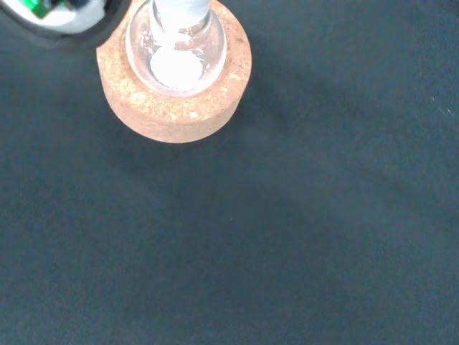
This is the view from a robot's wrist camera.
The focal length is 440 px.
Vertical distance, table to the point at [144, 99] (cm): 3.0
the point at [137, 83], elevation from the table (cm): 3.2
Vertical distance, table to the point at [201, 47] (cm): 4.7
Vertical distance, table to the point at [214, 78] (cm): 3.2
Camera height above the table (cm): 22.4
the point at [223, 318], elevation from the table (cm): 0.0
